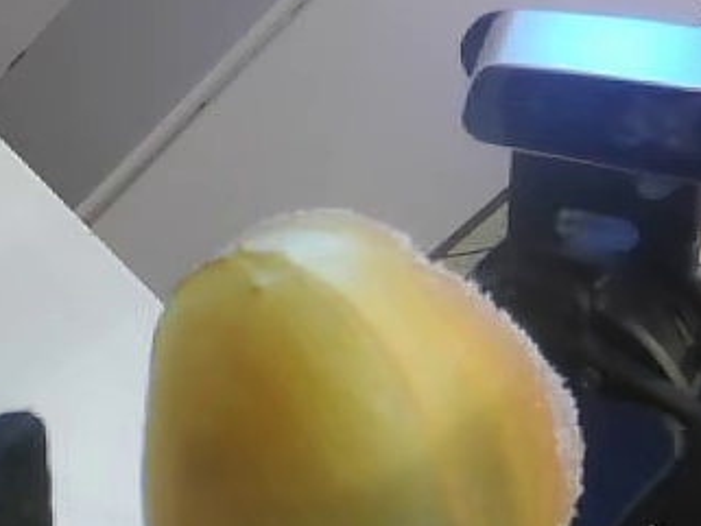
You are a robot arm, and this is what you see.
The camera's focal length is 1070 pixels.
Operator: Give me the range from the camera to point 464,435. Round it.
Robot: roughly 12 cm
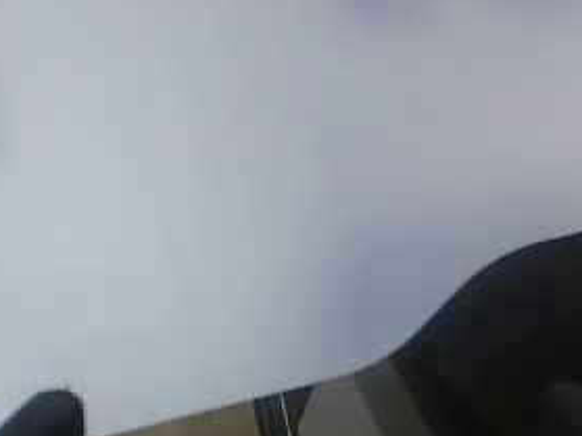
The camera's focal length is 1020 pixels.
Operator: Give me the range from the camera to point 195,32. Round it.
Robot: roughly 28 cm
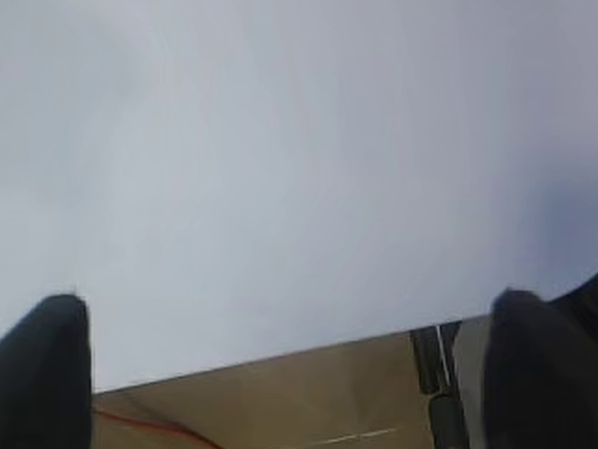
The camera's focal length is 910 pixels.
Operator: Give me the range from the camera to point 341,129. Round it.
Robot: roughly 29 cm
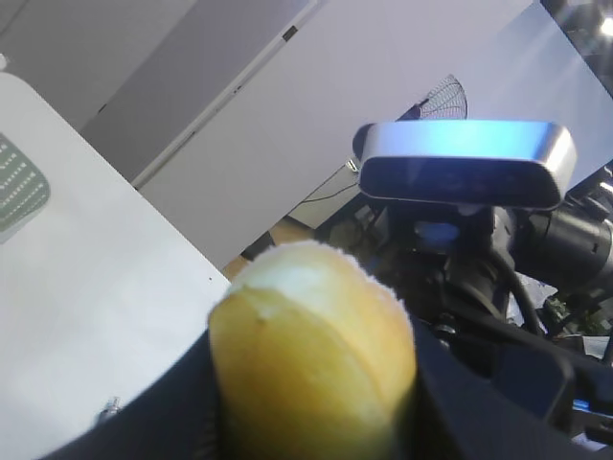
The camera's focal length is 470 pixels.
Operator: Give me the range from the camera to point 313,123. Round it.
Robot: roughly 132 cm
